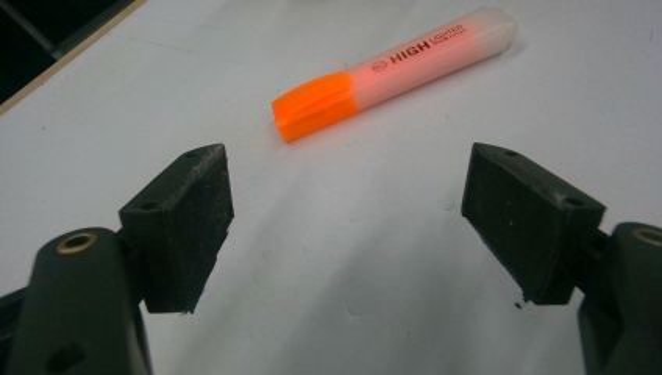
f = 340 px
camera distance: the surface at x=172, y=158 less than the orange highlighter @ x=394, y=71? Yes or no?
no
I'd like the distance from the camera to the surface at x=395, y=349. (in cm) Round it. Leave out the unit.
11
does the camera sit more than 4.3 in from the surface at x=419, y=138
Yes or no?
yes
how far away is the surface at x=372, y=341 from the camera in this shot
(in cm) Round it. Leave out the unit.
11
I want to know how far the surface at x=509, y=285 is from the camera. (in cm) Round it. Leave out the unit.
11
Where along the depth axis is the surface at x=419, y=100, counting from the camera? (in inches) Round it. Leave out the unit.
6
